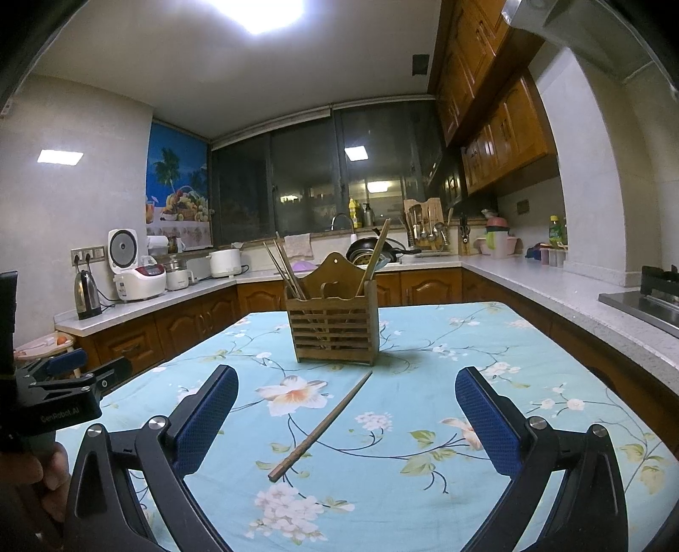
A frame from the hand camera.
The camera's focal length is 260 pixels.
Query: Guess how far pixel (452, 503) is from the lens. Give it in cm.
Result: Its depth is about 14.1 centimetres.
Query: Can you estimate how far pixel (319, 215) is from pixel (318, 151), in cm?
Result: Estimated: 60.1 centimetres.
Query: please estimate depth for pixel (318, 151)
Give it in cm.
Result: Depth: 207.6 centimetres.
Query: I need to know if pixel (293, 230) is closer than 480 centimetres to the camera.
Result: Yes
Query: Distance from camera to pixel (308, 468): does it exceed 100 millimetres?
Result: Yes
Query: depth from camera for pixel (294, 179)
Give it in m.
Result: That's 2.162 metres.
